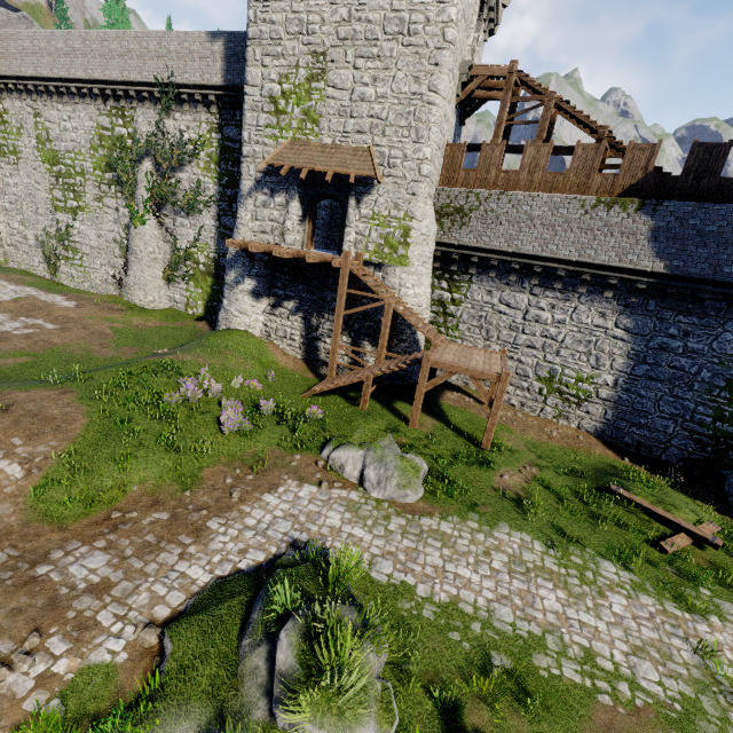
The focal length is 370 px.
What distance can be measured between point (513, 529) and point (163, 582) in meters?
8.93

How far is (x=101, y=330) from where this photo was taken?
68.9ft

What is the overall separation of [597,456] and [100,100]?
35571mm

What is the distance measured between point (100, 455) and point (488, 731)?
10.8 m

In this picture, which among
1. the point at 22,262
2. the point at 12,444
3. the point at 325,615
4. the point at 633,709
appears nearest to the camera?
the point at 325,615

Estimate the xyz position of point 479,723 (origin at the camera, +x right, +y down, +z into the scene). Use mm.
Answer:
(1872, 5920, 6082)

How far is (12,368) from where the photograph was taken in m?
15.3

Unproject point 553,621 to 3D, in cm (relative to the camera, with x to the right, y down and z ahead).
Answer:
(414, 563, 809)

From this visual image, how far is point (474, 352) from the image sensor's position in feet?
54.9

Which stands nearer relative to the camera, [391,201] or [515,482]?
[515,482]

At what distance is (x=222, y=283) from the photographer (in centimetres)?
2459

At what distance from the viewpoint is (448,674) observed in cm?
673

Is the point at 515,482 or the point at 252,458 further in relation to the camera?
the point at 515,482

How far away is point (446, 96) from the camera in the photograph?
15.9m

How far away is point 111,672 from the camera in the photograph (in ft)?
19.4

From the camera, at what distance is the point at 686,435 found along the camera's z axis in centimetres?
1520

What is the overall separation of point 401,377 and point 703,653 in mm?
12114

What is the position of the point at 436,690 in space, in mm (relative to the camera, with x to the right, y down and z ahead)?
(1202, 5521, 6254)

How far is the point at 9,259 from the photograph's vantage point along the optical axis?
30.5 m

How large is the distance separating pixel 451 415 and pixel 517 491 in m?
4.60

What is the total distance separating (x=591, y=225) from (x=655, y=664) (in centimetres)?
1469

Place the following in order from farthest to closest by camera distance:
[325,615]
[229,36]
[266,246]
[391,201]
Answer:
1. [229,36]
2. [266,246]
3. [391,201]
4. [325,615]

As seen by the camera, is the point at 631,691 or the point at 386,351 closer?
the point at 631,691
